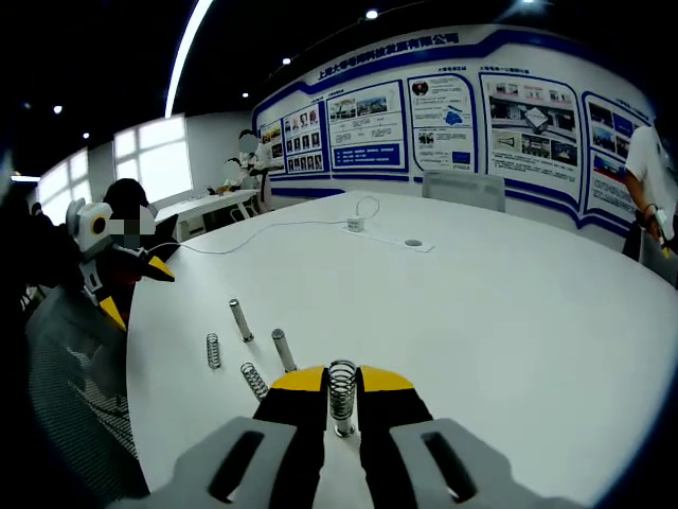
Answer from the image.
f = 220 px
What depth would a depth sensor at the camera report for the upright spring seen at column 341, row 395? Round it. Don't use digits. twelve centimetres
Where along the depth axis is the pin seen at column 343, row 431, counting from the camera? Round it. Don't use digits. fourteen centimetres
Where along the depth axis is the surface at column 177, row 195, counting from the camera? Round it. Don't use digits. three hundred forty-one centimetres
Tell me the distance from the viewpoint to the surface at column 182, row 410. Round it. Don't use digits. fifteen centimetres
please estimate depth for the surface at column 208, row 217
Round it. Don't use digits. two hundred seventy-eight centimetres
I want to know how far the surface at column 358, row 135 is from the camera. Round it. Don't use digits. two hundred thirty-six centimetres
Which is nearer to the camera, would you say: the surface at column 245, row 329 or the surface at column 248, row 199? the surface at column 245, row 329
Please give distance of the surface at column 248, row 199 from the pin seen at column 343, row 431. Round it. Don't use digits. two hundred fifty-four centimetres
